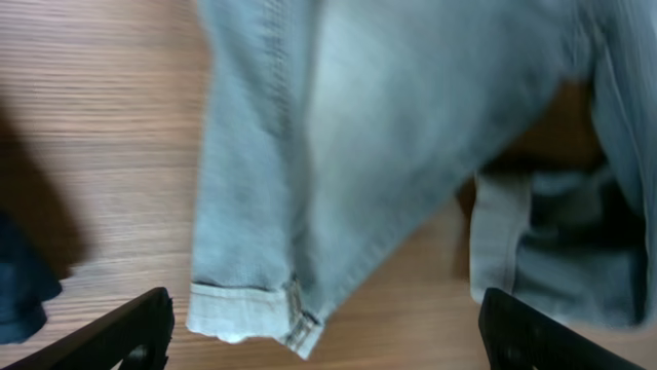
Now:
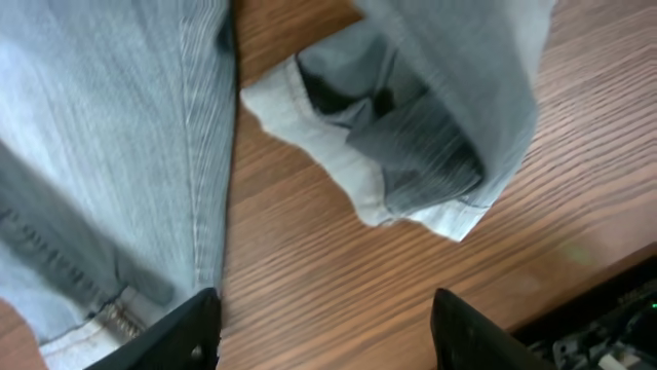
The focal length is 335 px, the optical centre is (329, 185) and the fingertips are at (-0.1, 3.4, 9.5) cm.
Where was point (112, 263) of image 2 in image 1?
[298, 245]
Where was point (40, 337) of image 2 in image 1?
[200, 276]
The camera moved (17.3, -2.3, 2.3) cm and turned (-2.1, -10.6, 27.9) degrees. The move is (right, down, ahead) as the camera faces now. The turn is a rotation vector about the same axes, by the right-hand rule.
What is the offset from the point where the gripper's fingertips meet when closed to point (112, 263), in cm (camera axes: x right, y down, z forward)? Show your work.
In image 1: (298, 245)
Lens distortion: small
With the camera's turn undone = (298, 245) rotated by (2.1, 10.6, -27.9) degrees = (387, 226)
Shift in x = 387 - 112 = 275 px
Pixels from centre = 387 - 329 = 58 px
Depth = (focal length · move right - pixels from centre · move ahead) / shift = (335 · 17.3 - 58 · 2.3) / 275 = (5795.5 - 133.4) / 275 = 5662.1 / 275 = 20.6 cm
Right of the camera ≈ -13.5 cm
Down from the camera ≈ 4.9 cm
Offset = (right, down, depth) - fingertips = (-13.5, 4.9, 20.6) - (-0.1, 3.4, 9.5) = (-13.4, 1.5, 11.1) cm
Would the fingertips close on that exact spot? no
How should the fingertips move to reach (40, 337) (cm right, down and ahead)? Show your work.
In image 1: (200, 276)
Lens distortion: small
With the camera's turn undone = (200, 276) rotated by (2.1, 10.6, -27.9) degrees = (317, 293)
Shift in x = 317 - 40 = 277 px
Pixels from centre = 317 - 329 = -12 px
Depth = (focal length · move right - pixels from centre · move ahead) / shift = (335 · 17.3 - (-12) · 2.3) / 277 = (5795.5 - (-27.6)) / 277 = 5823.1 / 277 = 21.0 cm
Right of the camera ≈ -18.4 cm
Down from the camera ≈ 9.7 cm
Offset = (right, down, depth) - fingertips = (-18.4, 9.7, 21.0) - (-0.1, 3.4, 9.5) = (-18.3, 6.3, 11.5) cm
Would the fingertips close on that exact spot? no
